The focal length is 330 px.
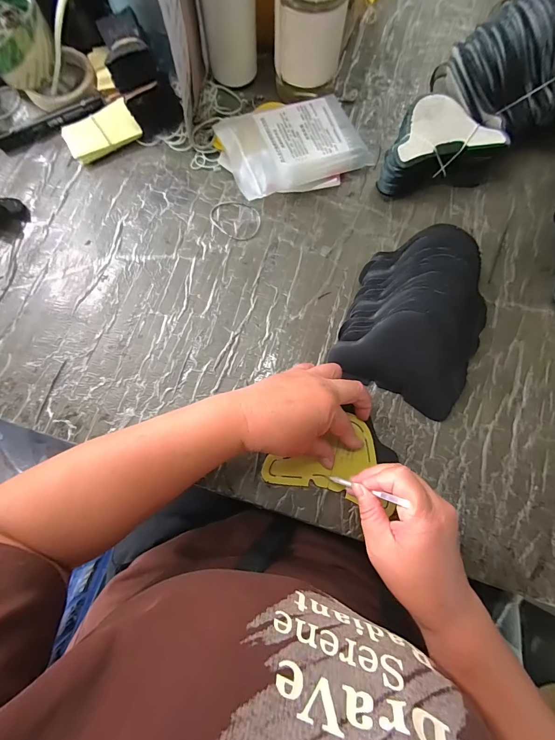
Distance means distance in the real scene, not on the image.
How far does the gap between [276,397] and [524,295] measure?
0.332 meters

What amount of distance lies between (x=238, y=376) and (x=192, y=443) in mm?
120

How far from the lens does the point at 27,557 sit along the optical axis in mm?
219

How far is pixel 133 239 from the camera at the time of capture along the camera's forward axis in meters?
0.410

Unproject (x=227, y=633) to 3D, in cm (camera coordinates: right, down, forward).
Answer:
(-2.9, 15.4, 19.4)

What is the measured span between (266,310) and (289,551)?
26.2 cm

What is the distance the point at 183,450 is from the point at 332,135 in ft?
1.355

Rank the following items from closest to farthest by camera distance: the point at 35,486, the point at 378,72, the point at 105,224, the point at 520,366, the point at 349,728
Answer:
the point at 349,728
the point at 35,486
the point at 520,366
the point at 105,224
the point at 378,72

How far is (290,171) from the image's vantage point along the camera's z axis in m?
0.400

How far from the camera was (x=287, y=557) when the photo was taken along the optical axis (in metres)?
0.326

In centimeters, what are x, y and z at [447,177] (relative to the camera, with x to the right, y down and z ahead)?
(21.8, -24.7, 42.3)

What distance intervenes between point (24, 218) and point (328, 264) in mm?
380

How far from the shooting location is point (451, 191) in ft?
1.397

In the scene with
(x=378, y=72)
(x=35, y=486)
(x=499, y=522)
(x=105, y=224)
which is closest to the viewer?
(x=35, y=486)

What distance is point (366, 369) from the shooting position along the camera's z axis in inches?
14.54

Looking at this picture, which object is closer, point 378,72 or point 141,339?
point 141,339

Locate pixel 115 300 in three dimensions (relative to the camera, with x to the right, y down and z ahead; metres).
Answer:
(-0.192, -0.083, 0.393)

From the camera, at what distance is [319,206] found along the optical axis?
1.380ft

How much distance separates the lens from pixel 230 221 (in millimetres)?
414

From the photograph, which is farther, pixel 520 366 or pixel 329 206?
pixel 329 206

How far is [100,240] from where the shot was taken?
40.9cm

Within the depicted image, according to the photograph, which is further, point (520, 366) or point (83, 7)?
point (83, 7)

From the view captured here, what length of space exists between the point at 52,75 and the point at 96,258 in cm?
25.8
